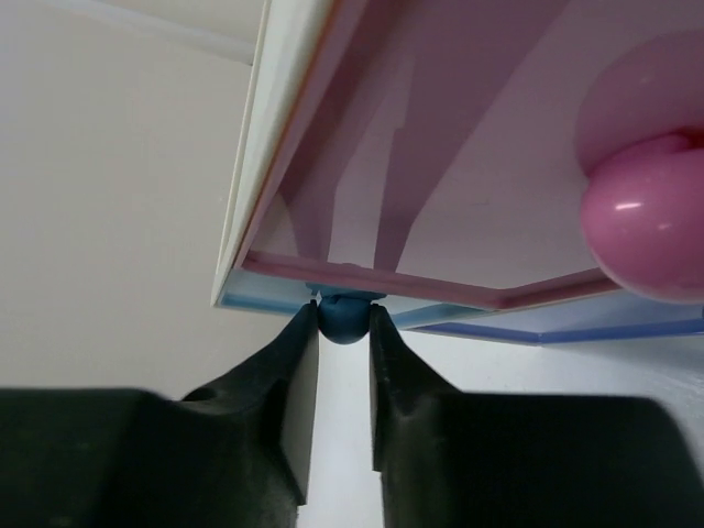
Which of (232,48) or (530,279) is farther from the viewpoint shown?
(232,48)

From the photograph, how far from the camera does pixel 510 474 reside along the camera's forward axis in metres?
0.030

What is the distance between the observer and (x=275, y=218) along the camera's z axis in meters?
0.087

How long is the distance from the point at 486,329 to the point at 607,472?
0.544 feet

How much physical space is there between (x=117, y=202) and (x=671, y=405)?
677mm

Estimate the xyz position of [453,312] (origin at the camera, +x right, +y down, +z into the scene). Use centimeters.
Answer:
(3.0, 1.7, 14.0)

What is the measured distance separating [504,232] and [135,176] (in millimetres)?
664

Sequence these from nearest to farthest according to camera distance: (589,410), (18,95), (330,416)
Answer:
(589,410) < (330,416) < (18,95)

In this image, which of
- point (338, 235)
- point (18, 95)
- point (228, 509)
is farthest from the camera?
point (18, 95)

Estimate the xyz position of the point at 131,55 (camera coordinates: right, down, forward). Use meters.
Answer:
(-0.342, -0.304, 0.633)

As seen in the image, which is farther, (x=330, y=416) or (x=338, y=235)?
(x=330, y=416)

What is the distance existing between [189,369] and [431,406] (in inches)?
26.99

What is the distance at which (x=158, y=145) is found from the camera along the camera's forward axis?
64.2 centimetres

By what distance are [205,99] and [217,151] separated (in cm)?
8.2

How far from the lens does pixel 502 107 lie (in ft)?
0.181

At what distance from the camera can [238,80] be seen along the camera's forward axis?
677 mm

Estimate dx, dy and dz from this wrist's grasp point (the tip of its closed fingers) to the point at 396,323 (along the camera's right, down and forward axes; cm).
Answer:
(1.9, 0.5, 1.6)

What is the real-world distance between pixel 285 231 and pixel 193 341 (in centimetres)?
62.2

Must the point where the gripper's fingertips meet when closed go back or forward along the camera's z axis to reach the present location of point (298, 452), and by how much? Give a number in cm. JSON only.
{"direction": "back", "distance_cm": 5.2}

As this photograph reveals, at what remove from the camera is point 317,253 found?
104 mm

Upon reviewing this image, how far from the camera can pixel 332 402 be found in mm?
519

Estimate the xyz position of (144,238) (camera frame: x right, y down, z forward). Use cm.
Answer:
(-32.1, -3.3, 63.4)

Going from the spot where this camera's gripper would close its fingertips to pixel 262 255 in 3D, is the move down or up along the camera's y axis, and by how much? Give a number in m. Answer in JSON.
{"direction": "up", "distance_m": 0.020}

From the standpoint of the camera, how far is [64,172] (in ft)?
1.980

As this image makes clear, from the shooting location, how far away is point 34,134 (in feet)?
1.948

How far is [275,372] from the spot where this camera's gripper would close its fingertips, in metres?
0.063
